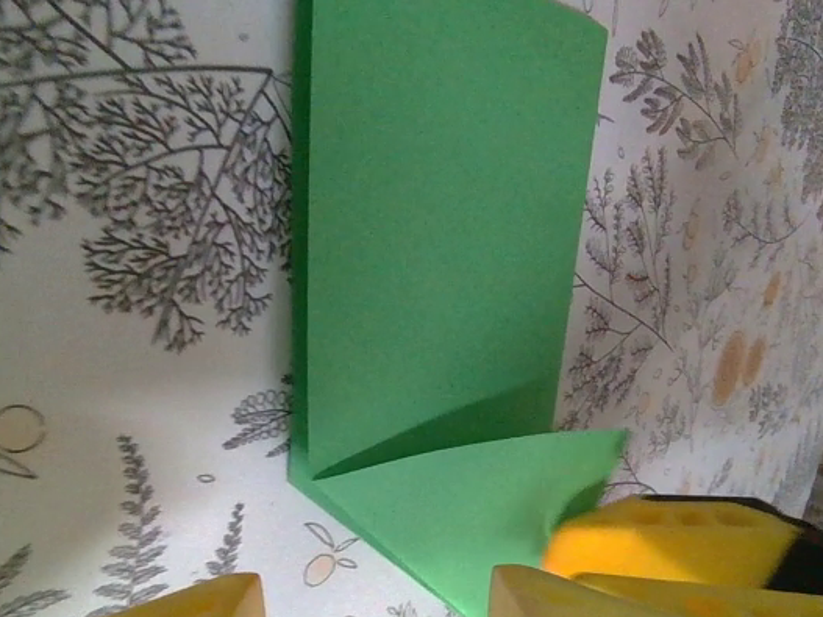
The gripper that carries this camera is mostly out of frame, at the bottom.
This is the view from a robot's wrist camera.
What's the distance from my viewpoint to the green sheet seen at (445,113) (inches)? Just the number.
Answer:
5.0
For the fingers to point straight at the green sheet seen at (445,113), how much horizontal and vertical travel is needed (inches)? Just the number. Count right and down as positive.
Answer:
[+0.6, -2.6]
